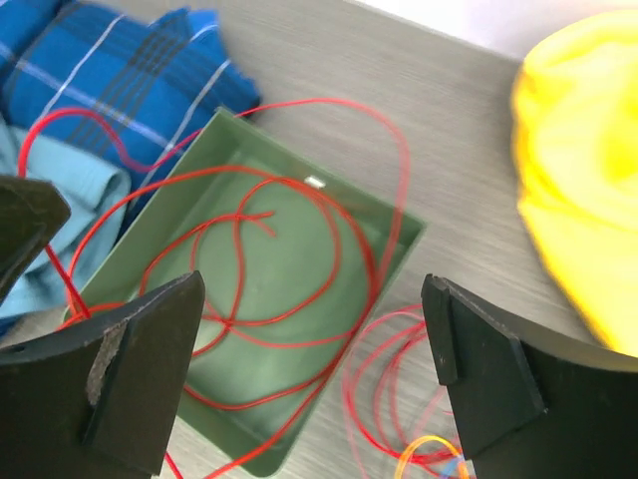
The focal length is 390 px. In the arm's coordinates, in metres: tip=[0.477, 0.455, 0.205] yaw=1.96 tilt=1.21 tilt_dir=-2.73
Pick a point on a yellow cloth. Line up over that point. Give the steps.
Yellow cloth: at (574, 97)
Spot straight below the gripper: (327, 333)
Offset right in the picture ≈ 0.165 m
Offset up in the picture ≈ 0.141 m
Picture right, in the arm's axes = (cos(yaw), sin(yaw)) = (cos(1.96), sin(1.96)) = (-0.379, 0.925)
Picture up, in the arm's axes = (-sin(yaw), cos(yaw)) = (-0.925, -0.379)
Move = offset right × picture right + offset up × picture up = 0.165 × (-0.379, 0.925) + 0.141 × (-0.925, -0.379) = (-0.193, 0.099) m
Target = tip + move = (0.477, 0.455) + (-0.193, 0.099) = (0.284, 0.554) m
Length of the move = √((-0.193)² + 0.099²) = 0.217 m
Lined up to begin with (within 0.02 m)? 0.217 ≥ 0.02, so no
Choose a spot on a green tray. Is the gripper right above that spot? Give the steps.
Green tray: at (289, 264)
Spot straight below the gripper: (327, 333)
Offset right in the picture ≈ -0.032 m
Offset up in the picture ≈ 0.055 m
Picture right, in the arm's axes = (cos(yaw), sin(yaw)) = (cos(1.96), sin(1.96)) = (-0.379, 0.925)
Picture up, in the arm's axes = (-sin(yaw), cos(yaw)) = (-0.925, -0.379)
Move = offset right × picture right + offset up × picture up = -0.032 × (-0.379, 0.925) + 0.055 × (-0.925, -0.379) = (-0.039, -0.050) m
Target = tip + move = (0.477, 0.455) + (-0.039, -0.050) = (0.438, 0.405) m
Length of the move = √((-0.039)² + (-0.050)²) = 0.063 m
Lined up (within 0.02 m)? 0.063 ≥ 0.02, so no
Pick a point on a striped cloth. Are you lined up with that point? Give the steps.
Striped cloth: at (156, 79)
Spot straight below the gripper: (327, 333)
Offset right in the picture ≈ -0.139 m
Offset up in the picture ≈ 0.193 m
Picture right, in the arm's axes = (cos(yaw), sin(yaw)) = (cos(1.96), sin(1.96)) = (-0.379, 0.925)
Picture up, in the arm's axes = (-sin(yaw), cos(yaw)) = (-0.925, -0.379)
Move = offset right × picture right + offset up × picture up = -0.139 × (-0.379, 0.925) + 0.193 × (-0.925, -0.379) = (-0.126, -0.202) m
Target = tip + move = (0.477, 0.455) + (-0.126, -0.202) = (0.351, 0.253) m
Length of the move = √((-0.126)² + (-0.202)²) = 0.238 m
Lined up (within 0.02 m)? 0.238 ≥ 0.02, so no
